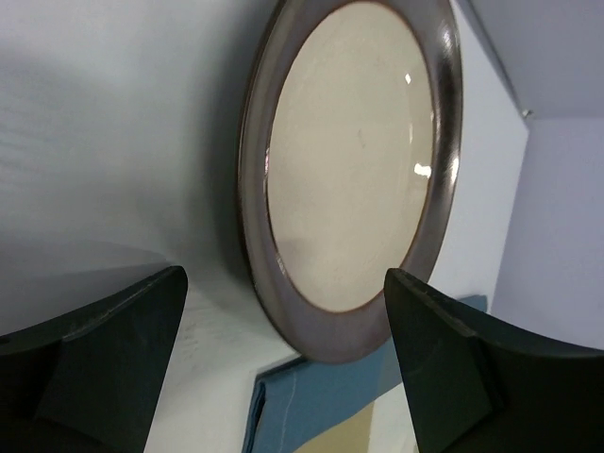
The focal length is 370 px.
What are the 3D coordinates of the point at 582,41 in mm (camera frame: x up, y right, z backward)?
(210, 312, -400)

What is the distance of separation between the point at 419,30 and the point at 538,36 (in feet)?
0.891

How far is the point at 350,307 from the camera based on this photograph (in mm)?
241

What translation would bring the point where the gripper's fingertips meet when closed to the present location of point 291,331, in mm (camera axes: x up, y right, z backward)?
(-29, 2, -21)

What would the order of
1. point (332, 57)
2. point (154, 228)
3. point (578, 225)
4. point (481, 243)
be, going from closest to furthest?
point (154, 228), point (332, 57), point (481, 243), point (578, 225)

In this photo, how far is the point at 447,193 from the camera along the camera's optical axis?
29.5 centimetres

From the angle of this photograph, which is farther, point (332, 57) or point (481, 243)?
point (481, 243)

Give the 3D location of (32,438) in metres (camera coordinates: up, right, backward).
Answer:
(-0.039, -0.050, -0.069)

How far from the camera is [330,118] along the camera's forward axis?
8.20 inches

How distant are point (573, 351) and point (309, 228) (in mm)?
155

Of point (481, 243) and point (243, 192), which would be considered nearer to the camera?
point (243, 192)

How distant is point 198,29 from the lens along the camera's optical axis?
138 mm

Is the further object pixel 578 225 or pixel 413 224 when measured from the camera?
pixel 578 225

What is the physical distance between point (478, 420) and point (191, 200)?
0.397ft

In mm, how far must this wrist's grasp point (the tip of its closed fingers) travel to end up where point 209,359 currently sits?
59

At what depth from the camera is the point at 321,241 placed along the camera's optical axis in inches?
8.71

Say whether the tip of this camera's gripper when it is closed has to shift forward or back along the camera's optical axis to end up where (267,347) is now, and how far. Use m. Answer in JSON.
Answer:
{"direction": "forward", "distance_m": 0.052}

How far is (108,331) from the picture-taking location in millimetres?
90

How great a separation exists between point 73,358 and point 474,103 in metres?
0.432

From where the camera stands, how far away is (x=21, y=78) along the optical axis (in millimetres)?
101

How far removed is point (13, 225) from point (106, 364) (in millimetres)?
51

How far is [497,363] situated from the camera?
6.5 centimetres

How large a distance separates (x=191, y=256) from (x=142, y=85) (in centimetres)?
6.7

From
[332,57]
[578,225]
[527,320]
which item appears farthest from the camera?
[527,320]

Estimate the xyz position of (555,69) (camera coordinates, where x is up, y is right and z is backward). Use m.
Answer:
(0.211, 0.332, -0.470)

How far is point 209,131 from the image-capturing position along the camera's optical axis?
150 millimetres

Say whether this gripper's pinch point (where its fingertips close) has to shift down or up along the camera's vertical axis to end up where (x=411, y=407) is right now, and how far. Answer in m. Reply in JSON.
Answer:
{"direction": "down", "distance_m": 0.038}
